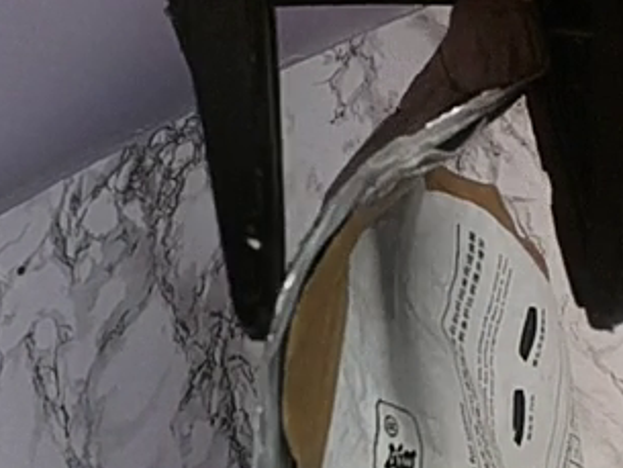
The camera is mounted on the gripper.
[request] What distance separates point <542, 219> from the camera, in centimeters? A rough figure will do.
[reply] roughly 45 centimeters
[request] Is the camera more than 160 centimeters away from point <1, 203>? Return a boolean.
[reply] false
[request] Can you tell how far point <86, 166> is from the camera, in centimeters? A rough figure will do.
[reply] roughly 68 centimeters
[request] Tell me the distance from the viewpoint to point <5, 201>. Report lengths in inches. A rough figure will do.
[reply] roughly 29 inches
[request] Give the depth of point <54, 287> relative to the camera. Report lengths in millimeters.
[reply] roughly 601 millimeters
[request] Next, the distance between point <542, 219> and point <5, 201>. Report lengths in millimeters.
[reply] roughly 585 millimeters
